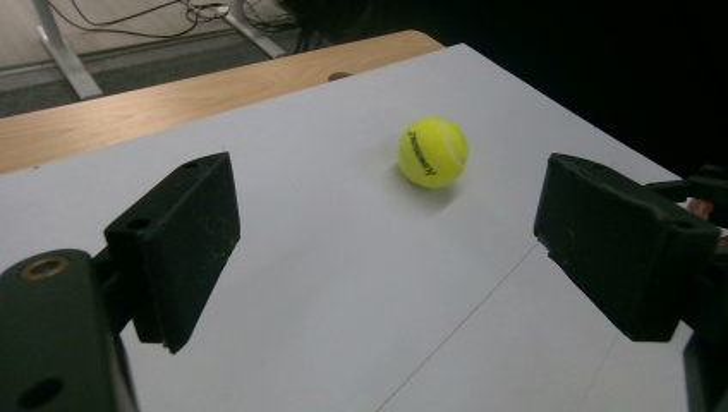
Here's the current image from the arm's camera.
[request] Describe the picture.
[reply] A yellow-green tennis ball sits on a white surface over a wooden table, seen between two dark gripper fingers, with table legs and cables in the background.
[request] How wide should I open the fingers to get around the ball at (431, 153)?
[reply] 6.0 centimetres
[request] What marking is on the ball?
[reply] The ball has dark lettering printed on it, along with a pale curved seam.
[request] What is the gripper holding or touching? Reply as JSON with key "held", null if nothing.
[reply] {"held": null}
